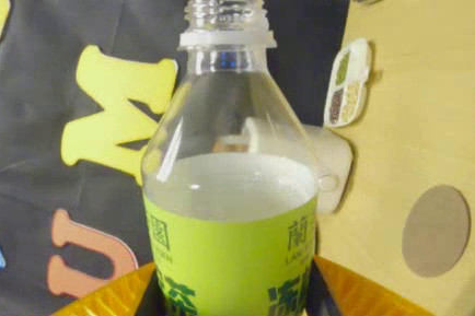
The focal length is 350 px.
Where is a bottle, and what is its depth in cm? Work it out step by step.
Position in the image: (229, 153)
Edge pixels: (146, 207), (317, 188)
Size in pixels = sqrt((317 - 146)^2 + (207 - 188)^2) = 172 px
Real size ≈ 5.2 cm
Depth = focal length * real size / size in pixels = 350 * 5.2 / 172 = 10.6 cm
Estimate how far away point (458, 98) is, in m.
0.321
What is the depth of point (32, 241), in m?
0.853
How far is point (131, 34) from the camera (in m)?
0.826
